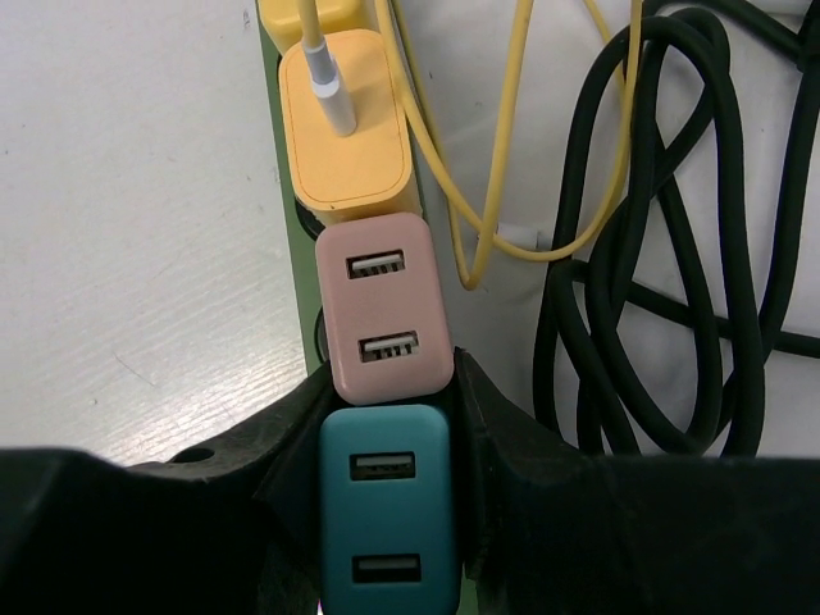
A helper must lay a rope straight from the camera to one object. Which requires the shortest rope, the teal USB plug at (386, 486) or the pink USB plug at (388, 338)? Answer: the teal USB plug
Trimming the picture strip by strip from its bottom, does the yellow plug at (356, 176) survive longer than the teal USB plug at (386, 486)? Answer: yes
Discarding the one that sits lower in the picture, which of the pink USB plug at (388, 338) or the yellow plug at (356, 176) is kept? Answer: the yellow plug
